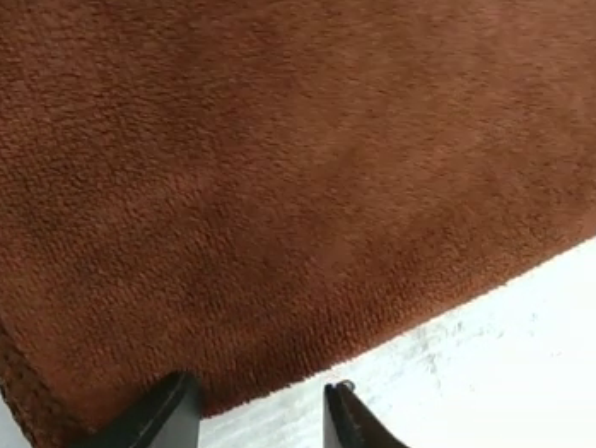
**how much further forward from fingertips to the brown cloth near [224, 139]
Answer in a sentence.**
Along where the gripper points, the separation between its tips and the brown cloth near [224, 139] is 2.0 cm.

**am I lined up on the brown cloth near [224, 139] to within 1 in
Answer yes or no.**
no

